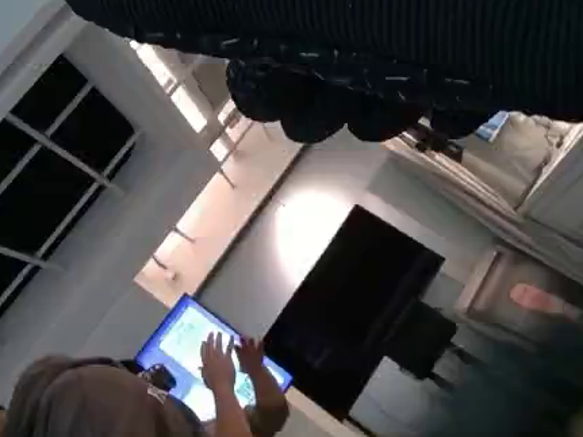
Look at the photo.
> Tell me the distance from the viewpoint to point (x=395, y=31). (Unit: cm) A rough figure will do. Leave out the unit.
6
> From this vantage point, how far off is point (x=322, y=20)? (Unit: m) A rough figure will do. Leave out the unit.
0.07
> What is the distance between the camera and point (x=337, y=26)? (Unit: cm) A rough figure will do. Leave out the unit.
7
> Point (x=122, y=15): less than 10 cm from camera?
Yes
